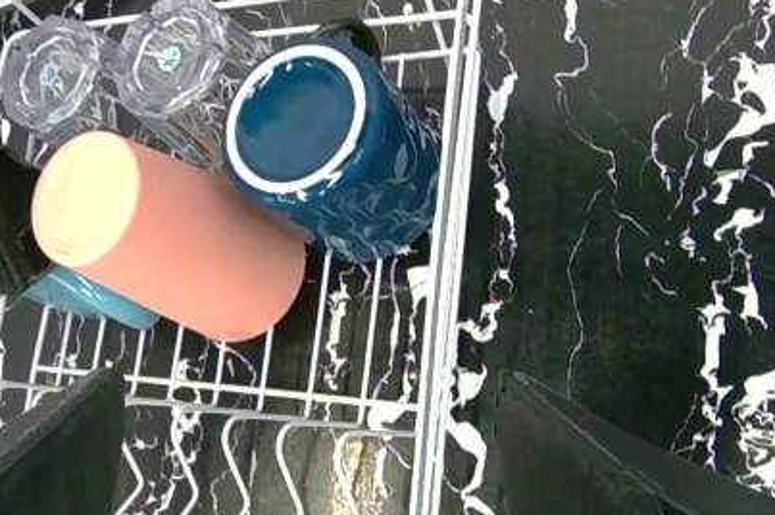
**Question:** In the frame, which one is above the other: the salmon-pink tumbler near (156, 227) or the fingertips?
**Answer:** the salmon-pink tumbler near (156, 227)

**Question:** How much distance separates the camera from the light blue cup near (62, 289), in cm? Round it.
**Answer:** 42

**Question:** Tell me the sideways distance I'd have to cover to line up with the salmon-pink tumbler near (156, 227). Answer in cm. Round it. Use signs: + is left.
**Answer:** +6

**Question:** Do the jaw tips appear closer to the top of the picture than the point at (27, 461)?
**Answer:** yes

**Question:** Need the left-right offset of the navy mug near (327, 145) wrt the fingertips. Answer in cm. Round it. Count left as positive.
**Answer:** -1

